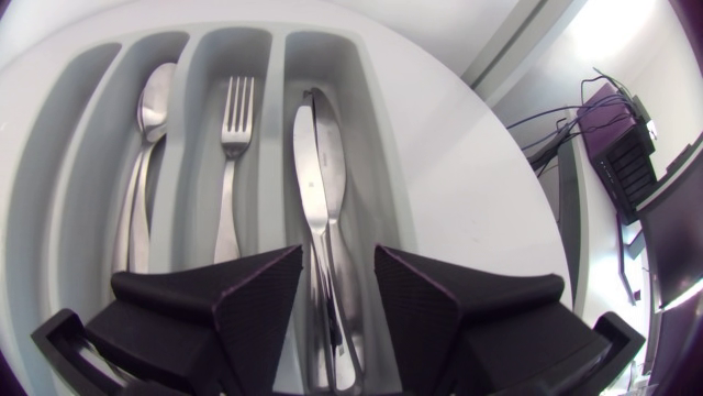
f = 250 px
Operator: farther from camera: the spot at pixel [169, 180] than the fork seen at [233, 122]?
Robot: no
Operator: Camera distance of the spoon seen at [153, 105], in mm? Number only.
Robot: 143
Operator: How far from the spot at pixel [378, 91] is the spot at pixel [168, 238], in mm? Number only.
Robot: 155
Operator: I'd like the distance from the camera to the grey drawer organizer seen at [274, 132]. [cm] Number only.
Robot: 14.9
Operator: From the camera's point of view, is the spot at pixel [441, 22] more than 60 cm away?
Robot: no
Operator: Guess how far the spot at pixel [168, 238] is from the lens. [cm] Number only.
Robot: 11.0
